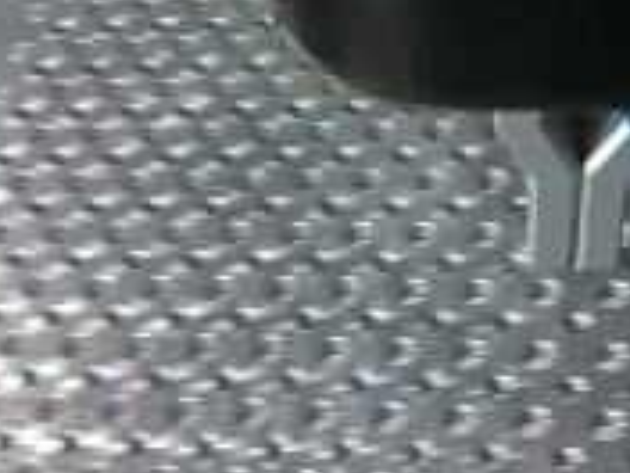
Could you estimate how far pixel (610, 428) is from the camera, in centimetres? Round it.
29
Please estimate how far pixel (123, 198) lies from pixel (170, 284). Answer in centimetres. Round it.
4
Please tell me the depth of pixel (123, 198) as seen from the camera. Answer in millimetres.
371
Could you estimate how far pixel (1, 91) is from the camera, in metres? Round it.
0.41
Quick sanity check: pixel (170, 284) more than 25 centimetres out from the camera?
Yep
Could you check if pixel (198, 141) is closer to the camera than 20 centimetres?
Nope
